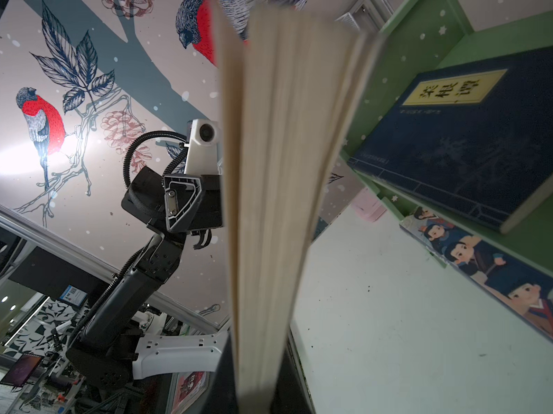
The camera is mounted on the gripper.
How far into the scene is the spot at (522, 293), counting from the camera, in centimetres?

23.8

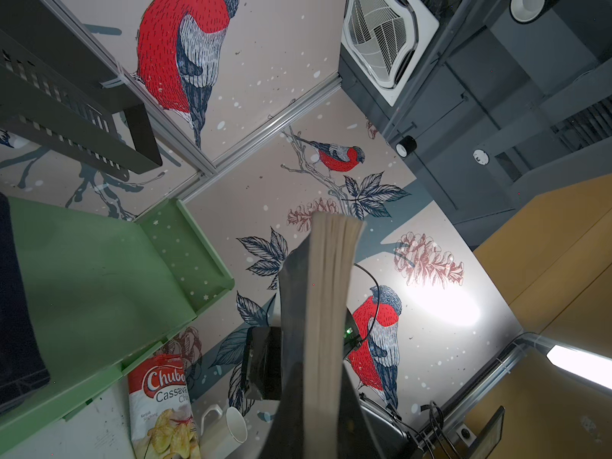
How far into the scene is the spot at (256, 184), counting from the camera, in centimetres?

85.5

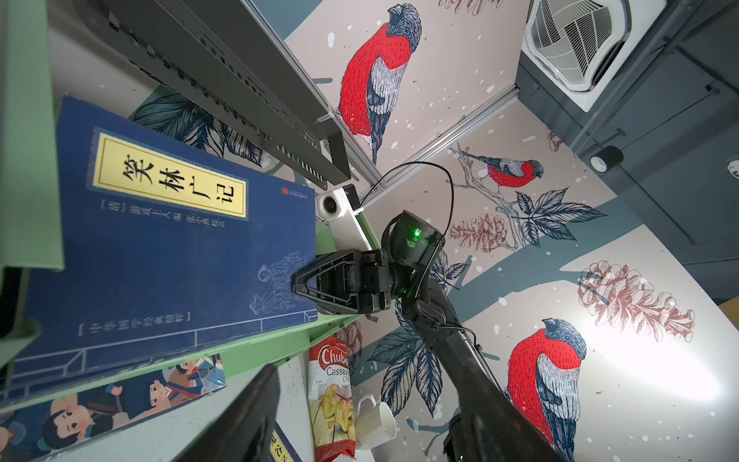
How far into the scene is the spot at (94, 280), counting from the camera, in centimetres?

12.8

